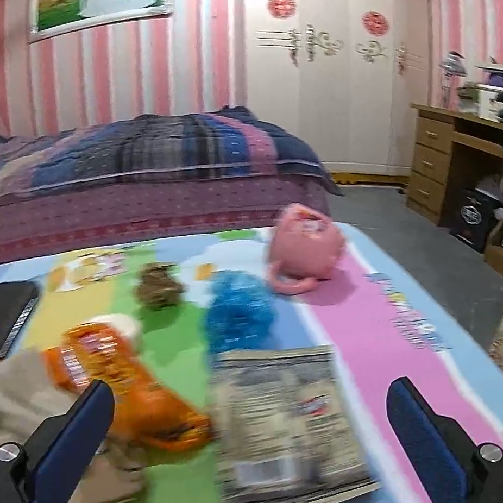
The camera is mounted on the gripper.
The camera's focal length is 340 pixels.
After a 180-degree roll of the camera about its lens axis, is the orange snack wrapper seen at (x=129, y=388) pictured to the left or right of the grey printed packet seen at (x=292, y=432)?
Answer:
right
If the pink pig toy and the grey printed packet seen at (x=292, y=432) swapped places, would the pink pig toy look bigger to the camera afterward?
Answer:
yes
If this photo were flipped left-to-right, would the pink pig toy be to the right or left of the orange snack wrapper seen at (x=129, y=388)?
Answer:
left
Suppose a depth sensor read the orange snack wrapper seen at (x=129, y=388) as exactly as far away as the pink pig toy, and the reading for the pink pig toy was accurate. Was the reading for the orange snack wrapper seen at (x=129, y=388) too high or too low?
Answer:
too high
